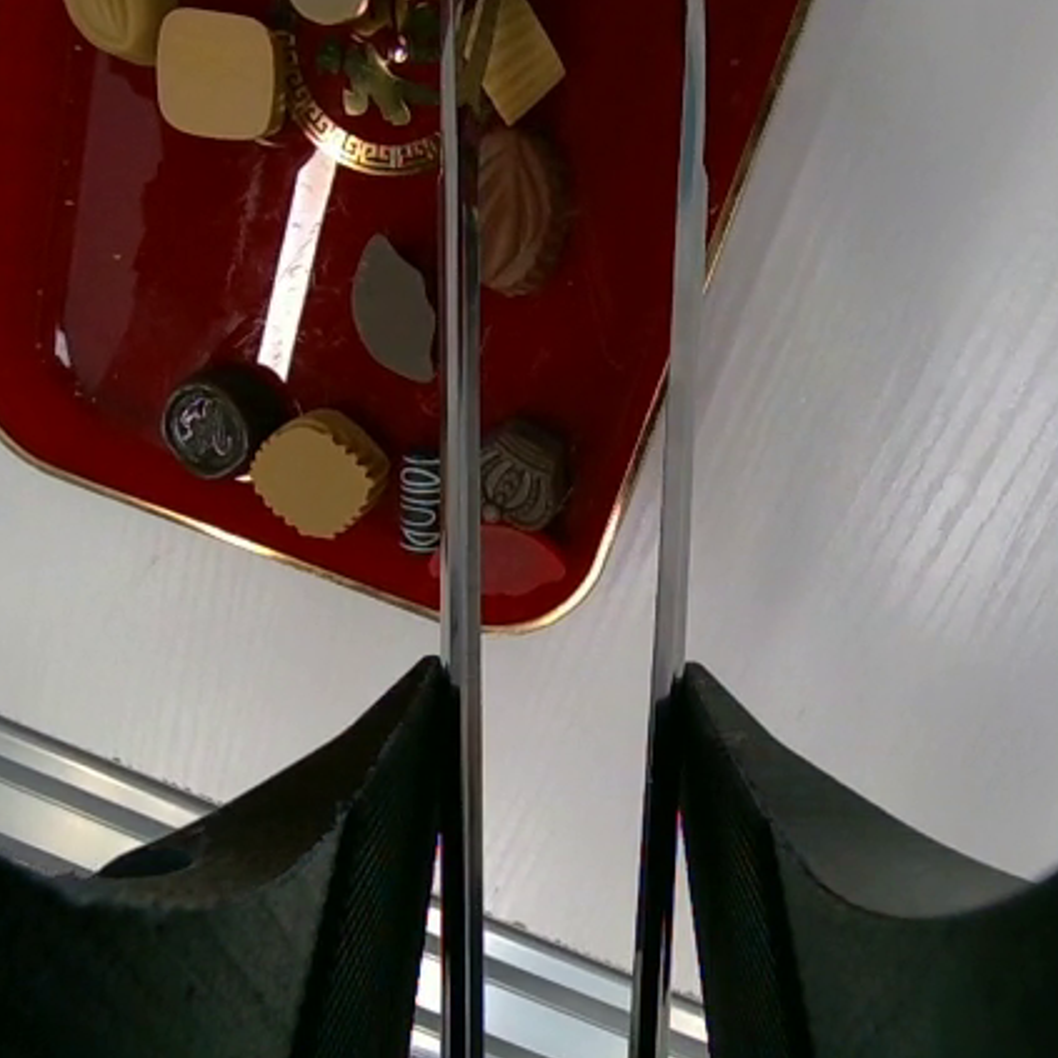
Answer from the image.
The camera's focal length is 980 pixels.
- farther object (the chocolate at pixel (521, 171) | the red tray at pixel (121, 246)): the red tray
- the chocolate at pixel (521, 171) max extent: 33 millimeters
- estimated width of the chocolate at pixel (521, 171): 18 millimeters
